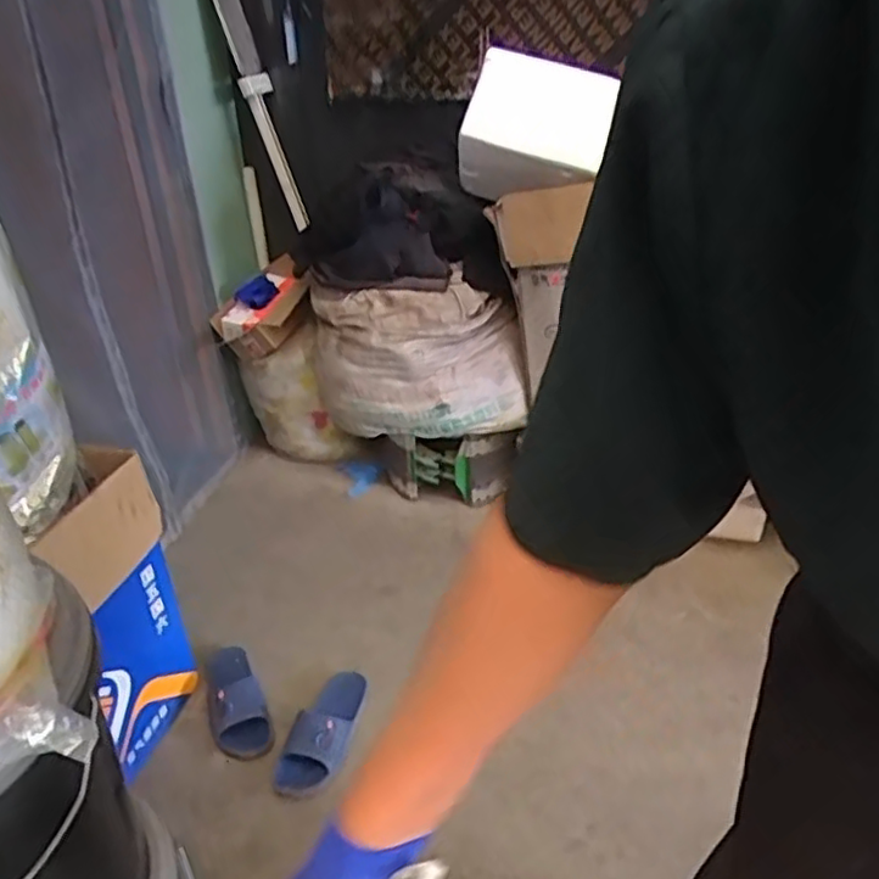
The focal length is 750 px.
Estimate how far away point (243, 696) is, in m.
1.338
